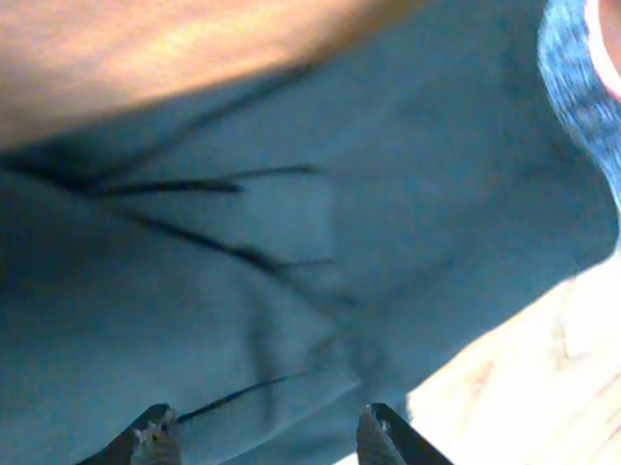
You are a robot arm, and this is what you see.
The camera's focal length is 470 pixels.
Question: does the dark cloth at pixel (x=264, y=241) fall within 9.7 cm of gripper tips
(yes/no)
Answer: no

